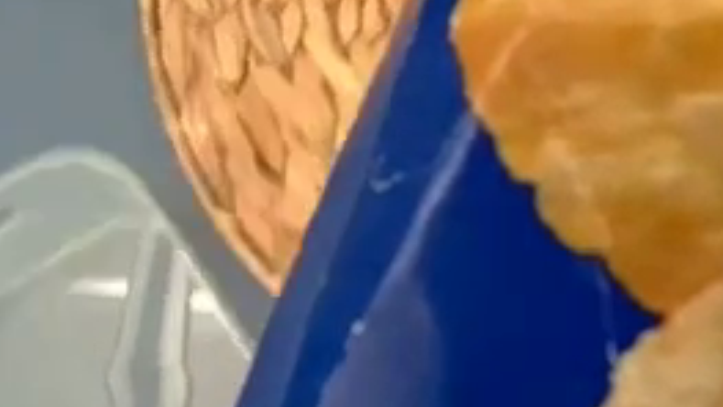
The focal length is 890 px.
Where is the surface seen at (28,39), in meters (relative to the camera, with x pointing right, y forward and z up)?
(-0.131, 0.390, 0.066)

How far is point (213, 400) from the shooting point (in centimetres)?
37.1

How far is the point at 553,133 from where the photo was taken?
0.059 m

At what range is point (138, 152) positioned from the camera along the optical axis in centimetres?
38.4

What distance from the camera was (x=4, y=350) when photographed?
37.7 centimetres

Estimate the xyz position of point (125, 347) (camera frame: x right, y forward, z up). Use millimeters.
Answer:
(-91, 375, -58)

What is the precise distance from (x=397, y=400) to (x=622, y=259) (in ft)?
0.058

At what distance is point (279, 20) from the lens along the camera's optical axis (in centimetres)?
38.2

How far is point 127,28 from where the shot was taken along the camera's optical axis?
0.389 meters

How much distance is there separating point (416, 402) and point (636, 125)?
0.077ft

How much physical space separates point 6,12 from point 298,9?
0.380ft

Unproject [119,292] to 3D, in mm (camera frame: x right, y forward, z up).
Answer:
(-94, 378, -36)

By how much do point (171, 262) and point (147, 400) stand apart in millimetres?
55

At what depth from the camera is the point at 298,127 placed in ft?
1.225

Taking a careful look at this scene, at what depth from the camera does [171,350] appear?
0.374 m

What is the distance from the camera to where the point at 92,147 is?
0.384 meters

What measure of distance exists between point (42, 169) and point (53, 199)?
0.029 metres

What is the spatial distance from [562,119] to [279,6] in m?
0.335
